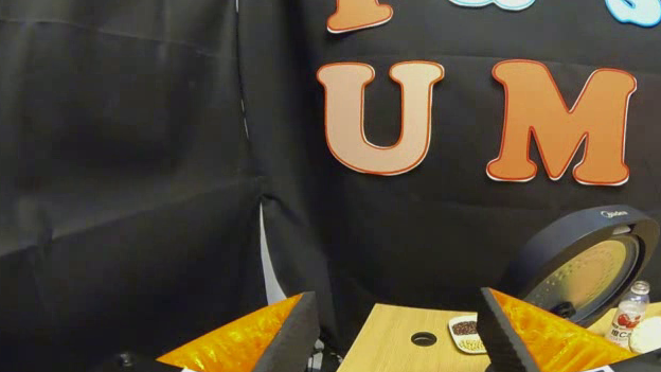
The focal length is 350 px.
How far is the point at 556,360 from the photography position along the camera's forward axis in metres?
0.076

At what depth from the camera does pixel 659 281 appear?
0.571 metres

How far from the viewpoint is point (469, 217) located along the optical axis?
0.783m

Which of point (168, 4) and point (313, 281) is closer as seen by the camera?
point (168, 4)

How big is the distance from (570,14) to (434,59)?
15.10 inches

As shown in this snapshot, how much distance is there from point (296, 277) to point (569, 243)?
94.0cm

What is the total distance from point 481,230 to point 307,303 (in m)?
0.739

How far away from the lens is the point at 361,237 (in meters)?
0.945

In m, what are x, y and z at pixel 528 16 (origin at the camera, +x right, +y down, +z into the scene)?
(0.459, -0.460, 0.611)

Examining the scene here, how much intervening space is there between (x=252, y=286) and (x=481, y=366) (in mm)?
678

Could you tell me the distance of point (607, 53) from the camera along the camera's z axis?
0.545 metres

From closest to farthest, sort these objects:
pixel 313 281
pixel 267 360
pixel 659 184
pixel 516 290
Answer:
pixel 267 360
pixel 516 290
pixel 659 184
pixel 313 281

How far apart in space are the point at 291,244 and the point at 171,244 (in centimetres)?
43.9

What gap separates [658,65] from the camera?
486 mm

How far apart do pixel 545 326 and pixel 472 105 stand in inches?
28.29

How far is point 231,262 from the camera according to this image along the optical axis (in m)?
0.890

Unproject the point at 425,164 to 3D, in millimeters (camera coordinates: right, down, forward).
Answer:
(231, -58, 802)

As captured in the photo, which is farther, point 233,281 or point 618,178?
point 233,281

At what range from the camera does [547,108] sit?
0.639 metres

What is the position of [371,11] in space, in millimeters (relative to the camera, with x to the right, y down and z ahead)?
(89, -512, 764)

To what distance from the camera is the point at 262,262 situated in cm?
103.0

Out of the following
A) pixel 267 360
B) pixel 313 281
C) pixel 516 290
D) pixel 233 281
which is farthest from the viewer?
pixel 313 281
